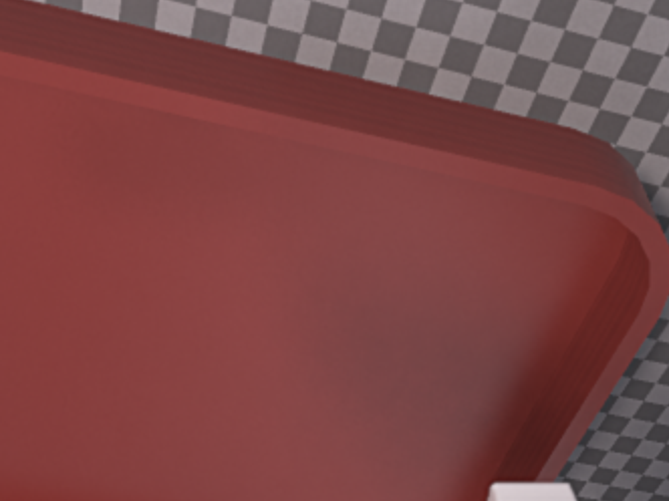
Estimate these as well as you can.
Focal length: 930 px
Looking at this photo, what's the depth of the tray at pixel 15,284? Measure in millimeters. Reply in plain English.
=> Looking through the camera, the tray at pixel 15,284 is about 251 millimetres away.
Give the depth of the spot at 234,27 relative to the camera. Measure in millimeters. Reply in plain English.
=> The spot at 234,27 lies at roughly 209 millimetres from the camera.
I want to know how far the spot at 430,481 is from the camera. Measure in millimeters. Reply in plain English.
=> The estimated depth of the spot at 430,481 from the camera is 301 millimetres.
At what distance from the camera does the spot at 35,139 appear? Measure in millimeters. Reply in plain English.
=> Relative to the camera, the spot at 35,139 sits at a depth of 224 millimetres.
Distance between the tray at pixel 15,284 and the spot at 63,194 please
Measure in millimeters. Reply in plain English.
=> The distance separating the tray at pixel 15,284 and the spot at 63,194 is roughly 35 millimetres.
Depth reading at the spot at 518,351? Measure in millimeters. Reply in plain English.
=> The distance between the lens and the spot at 518,351 is 265 millimetres.
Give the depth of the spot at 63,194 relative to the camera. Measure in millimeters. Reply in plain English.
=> In camera coordinates, the spot at 63,194 has a depth of 233 millimetres.
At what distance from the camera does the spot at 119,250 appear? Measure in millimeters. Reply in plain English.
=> The spot at 119,250 lies at roughly 244 millimetres from the camera.
